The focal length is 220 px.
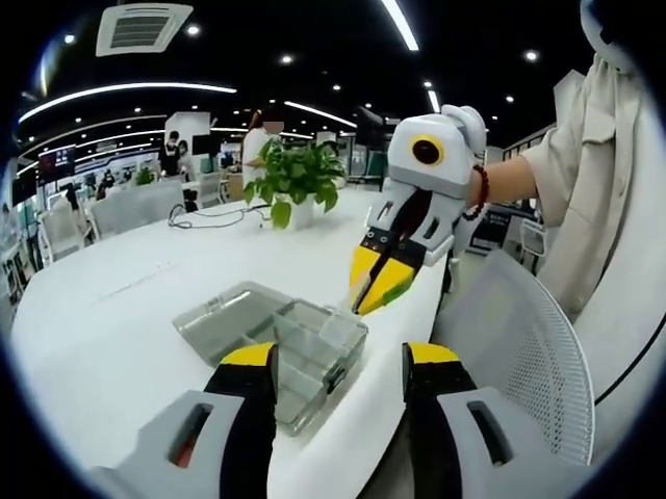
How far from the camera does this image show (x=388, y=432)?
16.2 cm

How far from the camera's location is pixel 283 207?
679 millimetres

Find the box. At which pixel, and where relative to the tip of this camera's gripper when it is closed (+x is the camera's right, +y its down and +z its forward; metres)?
(276, 327), offset (-0.087, 0.048, 0.157)

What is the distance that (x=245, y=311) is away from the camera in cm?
29.9

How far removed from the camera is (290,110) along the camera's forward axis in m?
4.83

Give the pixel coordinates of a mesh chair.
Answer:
(531, 344)

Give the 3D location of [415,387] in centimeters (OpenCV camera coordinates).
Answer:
(3.0, 5.4, 6.9)

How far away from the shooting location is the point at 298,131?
5269mm

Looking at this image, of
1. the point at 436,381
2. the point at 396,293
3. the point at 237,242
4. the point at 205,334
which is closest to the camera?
the point at 436,381

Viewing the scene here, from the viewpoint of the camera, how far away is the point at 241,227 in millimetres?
758

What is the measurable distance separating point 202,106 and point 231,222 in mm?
5281

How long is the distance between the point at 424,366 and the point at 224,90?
5.30 m

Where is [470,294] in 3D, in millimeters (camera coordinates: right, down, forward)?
(205, 71, 290)

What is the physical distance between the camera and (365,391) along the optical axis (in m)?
0.22

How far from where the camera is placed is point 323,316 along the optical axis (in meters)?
0.29

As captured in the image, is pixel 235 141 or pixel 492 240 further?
pixel 235 141

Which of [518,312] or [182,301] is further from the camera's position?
[182,301]

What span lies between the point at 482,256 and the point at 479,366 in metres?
3.23

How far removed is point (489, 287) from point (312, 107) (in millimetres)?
5900
